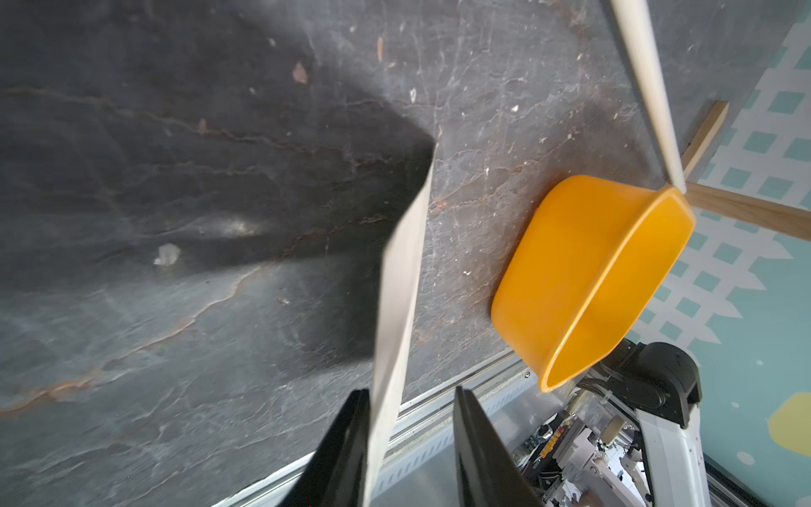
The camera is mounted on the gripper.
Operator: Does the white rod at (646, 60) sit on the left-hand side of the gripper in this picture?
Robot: no
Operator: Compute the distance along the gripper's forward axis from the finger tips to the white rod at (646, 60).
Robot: Something like 6.9 inches.
